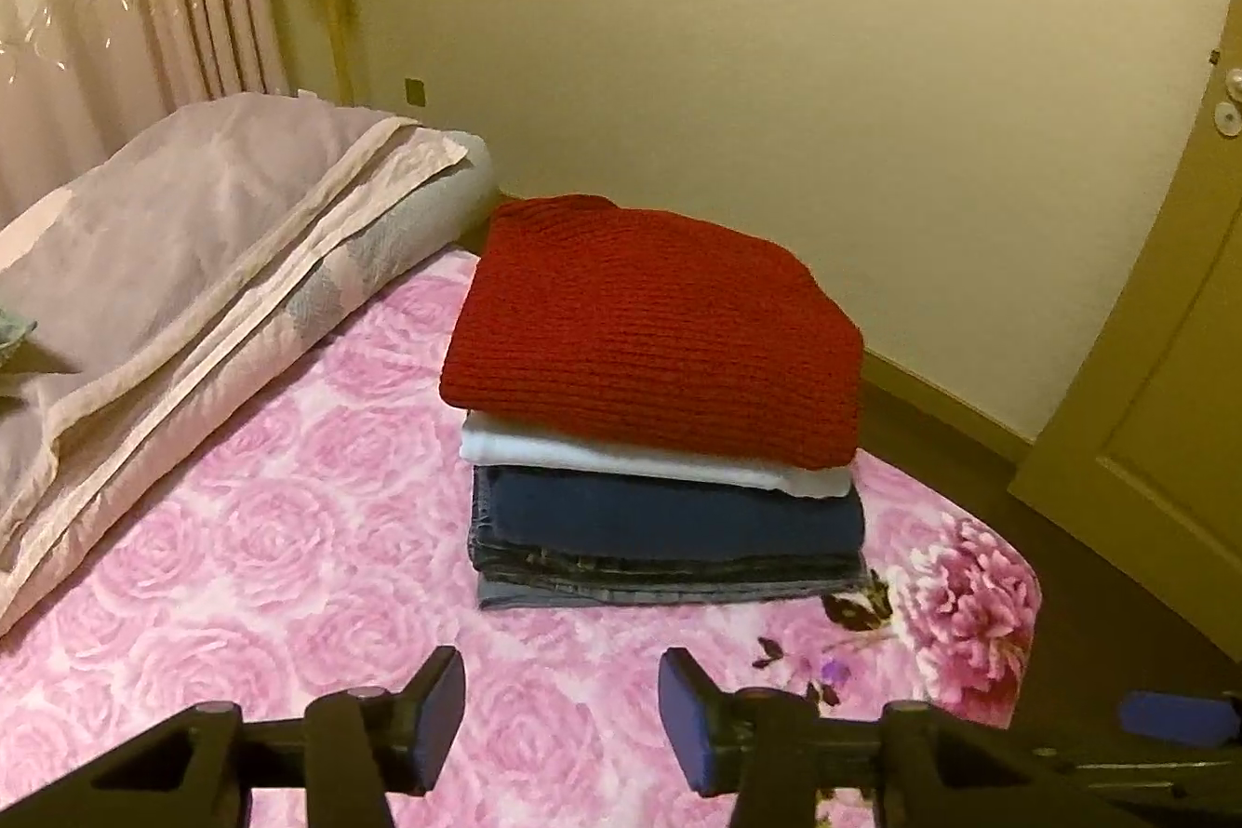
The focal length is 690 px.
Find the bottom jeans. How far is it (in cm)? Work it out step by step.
Pixel: (669, 584)
Opposite edges: (477, 592), (840, 591)
Size in pixels = sqrt((840 - 477)^2 + (592 - 591)^2) = 363 px
Actual size ≈ 30.0 cm
Depth = focal length * actual size / size in pixels = 690 * 30.0 / 363 = 57.0 cm
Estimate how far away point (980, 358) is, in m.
1.283
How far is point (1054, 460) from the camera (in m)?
1.183
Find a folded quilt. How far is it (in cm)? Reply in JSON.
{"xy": [204, 273], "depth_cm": 60.2}
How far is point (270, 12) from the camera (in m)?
1.365
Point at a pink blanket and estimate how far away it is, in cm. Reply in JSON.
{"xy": [222, 607], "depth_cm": 54.4}
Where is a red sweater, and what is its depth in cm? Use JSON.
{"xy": [650, 328], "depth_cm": 40.9}
